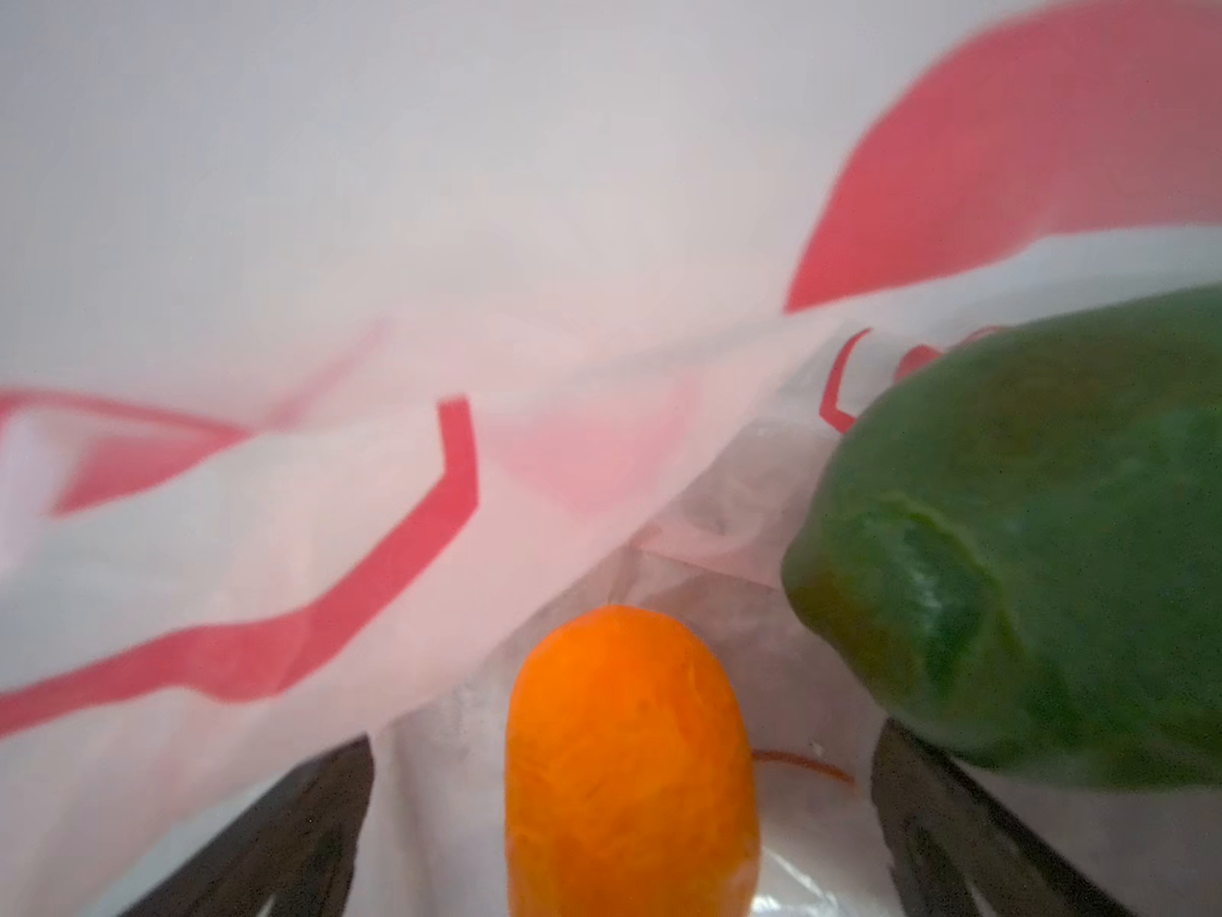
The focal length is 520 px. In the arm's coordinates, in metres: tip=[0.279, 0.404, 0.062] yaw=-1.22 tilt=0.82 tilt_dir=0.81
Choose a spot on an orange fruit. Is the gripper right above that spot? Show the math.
Orange fruit: at (627, 762)
Going straight down, the gripper lands at: (618, 746)
Error right in the picture: about 0.002 m
Error up in the picture: about -0.002 m
Picture right, in the arm's axes = (cos(yaw), sin(yaw)) = (cos(-1.22), sin(-1.22)) = (0.344, -0.939)
Picture up, in the arm's axes = (-sin(yaw), cos(yaw)) = (0.939, 0.344)
Move = error right * picture right + error up * picture up = 0.002 * (0.344, -0.939) + (-0.002) * (0.939, 0.344) = (-0.001, -0.003) m
Goal = tip + move = (0.279, 0.404) + (-0.001, -0.003) = (0.278, 0.401) m
Distance to move = sqrt((-0.001)^2 + (-0.003)^2) = 0.003 m
Lined up (within 0.02 m)? 0.003 < 0.02, so yes
